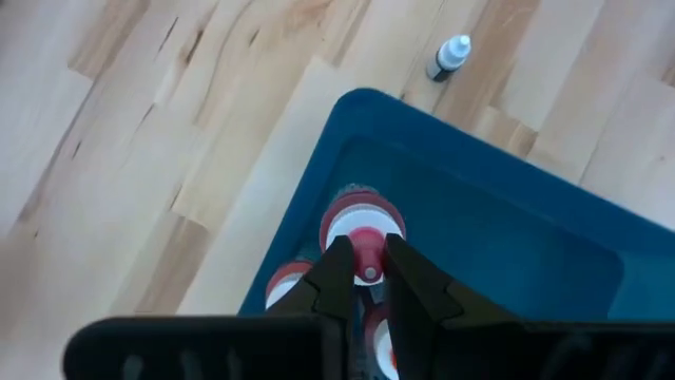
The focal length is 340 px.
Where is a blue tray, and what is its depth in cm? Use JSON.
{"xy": [565, 258], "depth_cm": 25.2}
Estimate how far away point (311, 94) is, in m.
0.250
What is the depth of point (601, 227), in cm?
22.8
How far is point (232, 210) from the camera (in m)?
0.246
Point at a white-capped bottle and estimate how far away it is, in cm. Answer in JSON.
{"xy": [450, 56], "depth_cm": 21.6}
